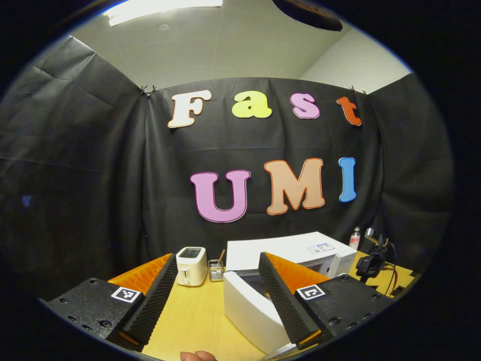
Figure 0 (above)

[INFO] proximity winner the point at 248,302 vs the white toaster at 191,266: The point at 248,302.
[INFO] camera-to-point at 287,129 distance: 81 cm.
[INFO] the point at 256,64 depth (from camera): 162 cm.
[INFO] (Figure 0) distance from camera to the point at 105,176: 48 cm.
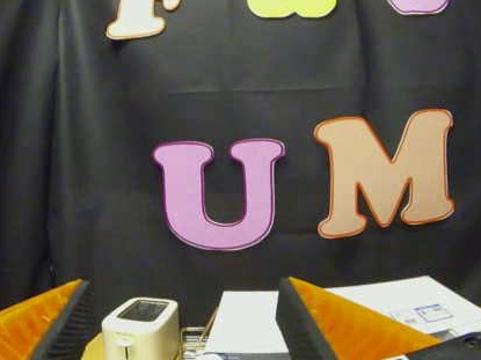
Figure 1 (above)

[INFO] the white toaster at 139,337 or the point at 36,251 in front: The white toaster at 139,337.
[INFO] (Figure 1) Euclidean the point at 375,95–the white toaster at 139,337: 74 cm.
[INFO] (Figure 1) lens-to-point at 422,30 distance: 77 cm.
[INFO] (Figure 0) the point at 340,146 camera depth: 80 cm.
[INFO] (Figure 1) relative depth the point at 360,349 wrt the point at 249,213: -71 cm.
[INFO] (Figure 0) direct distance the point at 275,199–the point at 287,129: 43 cm.
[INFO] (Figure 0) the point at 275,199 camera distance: 76 cm.
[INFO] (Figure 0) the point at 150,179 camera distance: 70 cm.
